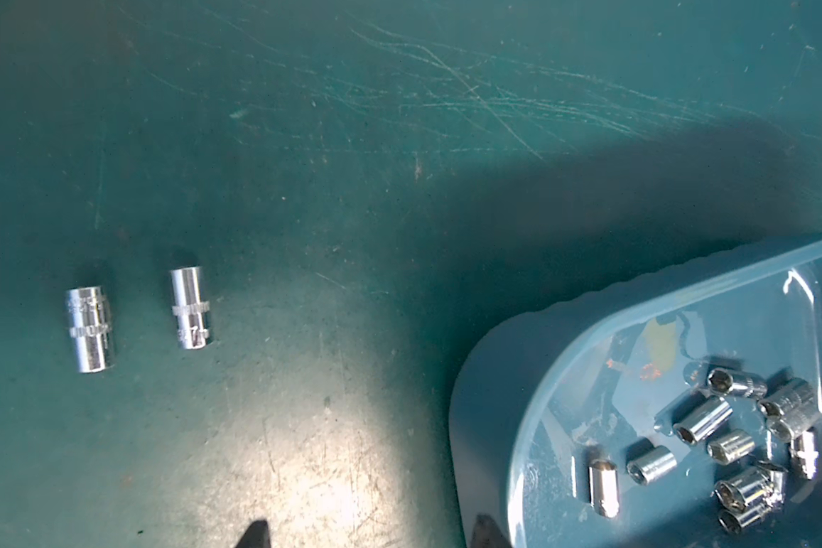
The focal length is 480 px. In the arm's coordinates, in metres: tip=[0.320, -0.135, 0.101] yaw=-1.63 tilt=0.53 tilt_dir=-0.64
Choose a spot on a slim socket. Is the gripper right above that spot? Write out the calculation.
Slim socket: pixel (709, 416)
Where the gripper would land: (303, 373)
Gap right in the picture ≈ 0.197 m
Gap up in the picture ≈ -0.036 m
Picture right, in the arm's axes = (cos(yaw), sin(yaw)) = (cos(-1.63), sin(-1.63)) = (-0.059, -0.998)
Picture up, in the arm's axes = (-sin(yaw), cos(yaw)) = (0.998, -0.059)
Move = gap right × picture right + gap up × picture up = 0.197 × (-0.059, -0.998) + (-0.036) × (0.998, -0.059) = (-0.048, -0.194) m
New position = tip + move = (0.320, -0.135) + (-0.048, -0.194) = (0.272, -0.329) m
Length of the move = √((-0.048)² + (-0.194)²) = 0.200 m
Lined up (within 0.02 m)? 0.200 ≥ 0.02, so no
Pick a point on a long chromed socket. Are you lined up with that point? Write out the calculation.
Long chromed socket: pixel (89, 305)
Where the gripper would land: (303, 373)
Gap right in the picture ≈ -0.068 m
Gap up in the picture ≈ 0.029 m
Picture right, in the arm's axes = (cos(yaw), sin(yaw)) = (cos(-1.63), sin(-1.63)) = (-0.059, -0.998)
Picture up, in the arm's axes = (-sin(yaw), cos(yaw)) = (0.998, -0.059)
Move = gap right × picture right + gap up × picture up = -0.068 × (-0.059, -0.998) + 0.029 × (0.998, -0.059) = (0.033, 0.066) m
New position = tip + move = (0.320, -0.135) + (0.033, 0.066) = (0.353, -0.069) m
Length of the move = √(0.033² + 0.066²) = 0.074 m
Lined up (within 0.02 m)? 0.074 ≥ 0.02, so no
